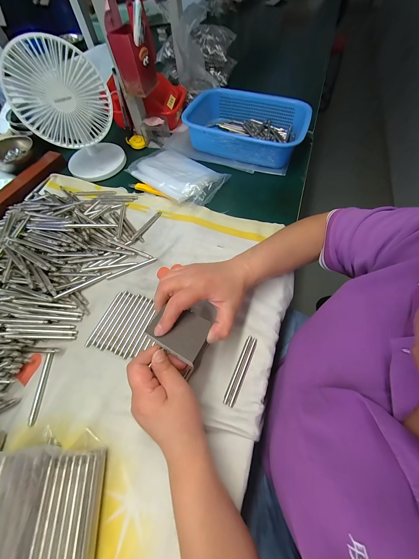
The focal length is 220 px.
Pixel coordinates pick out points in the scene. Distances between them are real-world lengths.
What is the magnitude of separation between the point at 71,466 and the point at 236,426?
0.623 feet

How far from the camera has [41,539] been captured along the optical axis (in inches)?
9.55

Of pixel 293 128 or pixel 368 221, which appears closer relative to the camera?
pixel 368 221

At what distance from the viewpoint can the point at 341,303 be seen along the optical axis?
0.280 meters

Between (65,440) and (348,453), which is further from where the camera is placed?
(65,440)

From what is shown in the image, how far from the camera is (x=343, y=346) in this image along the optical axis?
0.254 m

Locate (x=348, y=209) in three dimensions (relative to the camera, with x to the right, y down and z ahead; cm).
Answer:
(21.6, -10.9, 31.8)

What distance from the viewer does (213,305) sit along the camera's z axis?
0.917ft

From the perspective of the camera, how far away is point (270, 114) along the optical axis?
542 millimetres

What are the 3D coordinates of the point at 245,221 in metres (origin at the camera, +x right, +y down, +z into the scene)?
(0.076, -0.121, 0.438)

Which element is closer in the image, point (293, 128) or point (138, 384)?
point (138, 384)

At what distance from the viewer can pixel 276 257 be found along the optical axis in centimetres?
31.8

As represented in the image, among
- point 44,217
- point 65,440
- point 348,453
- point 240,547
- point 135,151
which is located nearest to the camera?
point 348,453

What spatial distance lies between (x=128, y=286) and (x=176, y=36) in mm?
728

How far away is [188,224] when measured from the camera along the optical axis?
441mm

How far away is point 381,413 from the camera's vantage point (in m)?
0.183

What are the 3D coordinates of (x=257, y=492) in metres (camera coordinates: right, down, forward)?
(0.088, 0.365, 0.408)

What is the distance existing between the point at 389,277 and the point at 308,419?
0.174m

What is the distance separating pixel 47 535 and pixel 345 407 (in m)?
0.316

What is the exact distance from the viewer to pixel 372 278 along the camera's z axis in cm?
24.6

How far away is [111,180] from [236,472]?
59.2 cm

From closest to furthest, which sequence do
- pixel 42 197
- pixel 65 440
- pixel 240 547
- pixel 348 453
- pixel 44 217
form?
pixel 348 453 < pixel 240 547 < pixel 65 440 < pixel 44 217 < pixel 42 197

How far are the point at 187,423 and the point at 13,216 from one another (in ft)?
1.735
